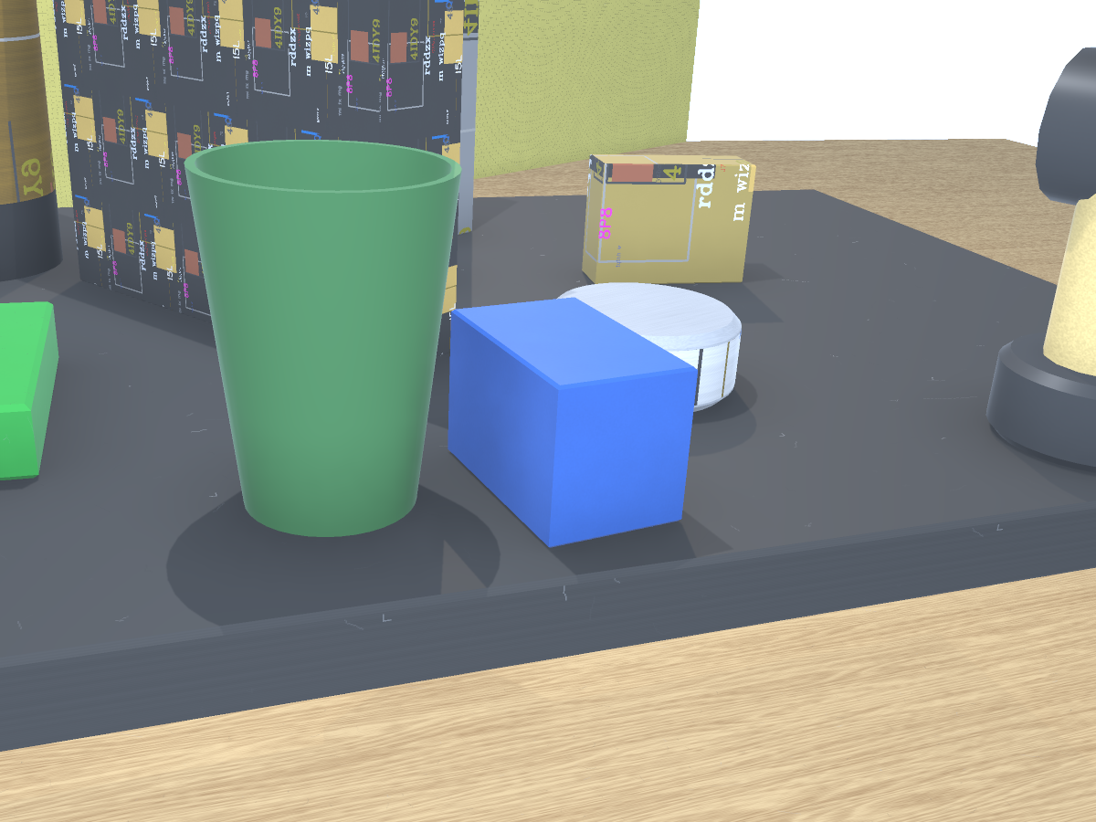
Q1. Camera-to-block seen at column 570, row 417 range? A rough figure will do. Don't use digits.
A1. Thirty-seven centimetres.

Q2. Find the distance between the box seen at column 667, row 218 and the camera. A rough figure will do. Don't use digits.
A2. Sixty-six centimetres.

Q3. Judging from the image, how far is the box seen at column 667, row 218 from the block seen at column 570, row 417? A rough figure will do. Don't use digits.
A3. Thirty-two centimetres.

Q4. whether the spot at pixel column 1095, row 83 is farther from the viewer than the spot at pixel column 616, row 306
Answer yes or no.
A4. No.

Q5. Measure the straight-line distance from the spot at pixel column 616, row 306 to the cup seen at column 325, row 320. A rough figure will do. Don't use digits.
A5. Nineteen centimetres.

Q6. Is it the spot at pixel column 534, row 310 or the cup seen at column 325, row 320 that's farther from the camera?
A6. The spot at pixel column 534, row 310.

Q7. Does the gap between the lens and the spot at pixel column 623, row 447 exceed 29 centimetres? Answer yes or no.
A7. Yes.

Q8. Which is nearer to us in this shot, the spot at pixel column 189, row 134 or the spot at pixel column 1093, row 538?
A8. The spot at pixel column 1093, row 538.

